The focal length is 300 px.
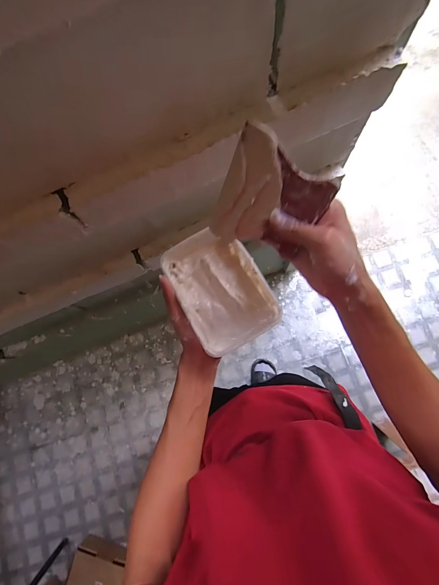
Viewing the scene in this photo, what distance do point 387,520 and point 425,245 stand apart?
1590 mm

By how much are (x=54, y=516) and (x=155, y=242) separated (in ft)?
4.903

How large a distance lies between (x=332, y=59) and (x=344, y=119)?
0.092m

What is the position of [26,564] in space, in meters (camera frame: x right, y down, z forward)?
(-0.890, 1.252, 1.360)

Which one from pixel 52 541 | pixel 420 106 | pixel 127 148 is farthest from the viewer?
pixel 420 106

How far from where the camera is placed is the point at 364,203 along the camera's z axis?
59.53 inches

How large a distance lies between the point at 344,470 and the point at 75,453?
1537 millimetres

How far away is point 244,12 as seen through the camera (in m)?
0.306

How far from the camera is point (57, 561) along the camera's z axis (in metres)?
1.340

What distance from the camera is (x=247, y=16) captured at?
31.0 cm

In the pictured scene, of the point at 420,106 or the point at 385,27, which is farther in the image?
the point at 420,106

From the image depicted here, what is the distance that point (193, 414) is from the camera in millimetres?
402

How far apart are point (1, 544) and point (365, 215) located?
2399mm

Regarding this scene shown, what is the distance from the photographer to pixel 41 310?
776 millimetres

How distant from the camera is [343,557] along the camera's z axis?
7.64 inches

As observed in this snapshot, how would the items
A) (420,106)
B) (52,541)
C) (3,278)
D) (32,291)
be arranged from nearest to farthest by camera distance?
(3,278), (32,291), (52,541), (420,106)

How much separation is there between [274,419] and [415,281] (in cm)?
137.5

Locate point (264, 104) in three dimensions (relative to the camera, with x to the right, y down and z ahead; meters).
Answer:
(0.064, -0.267, 0.418)

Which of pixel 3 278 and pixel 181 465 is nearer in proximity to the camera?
pixel 181 465

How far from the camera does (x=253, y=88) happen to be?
39.8 cm

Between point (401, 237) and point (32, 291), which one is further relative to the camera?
point (401, 237)

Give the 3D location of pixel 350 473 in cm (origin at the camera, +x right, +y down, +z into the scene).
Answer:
(12.9, 17.9, 29.2)

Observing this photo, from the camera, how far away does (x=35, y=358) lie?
1499 mm
